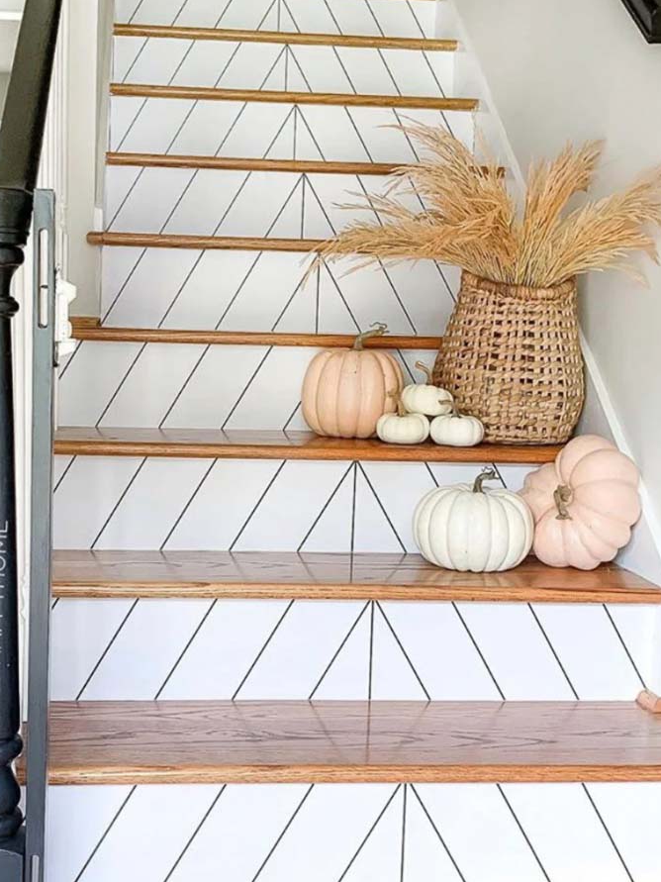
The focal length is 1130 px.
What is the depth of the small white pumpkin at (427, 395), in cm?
208.8
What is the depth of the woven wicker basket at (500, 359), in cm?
206.4
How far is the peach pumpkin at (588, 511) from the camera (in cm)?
191.5
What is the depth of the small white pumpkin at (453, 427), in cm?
204.3
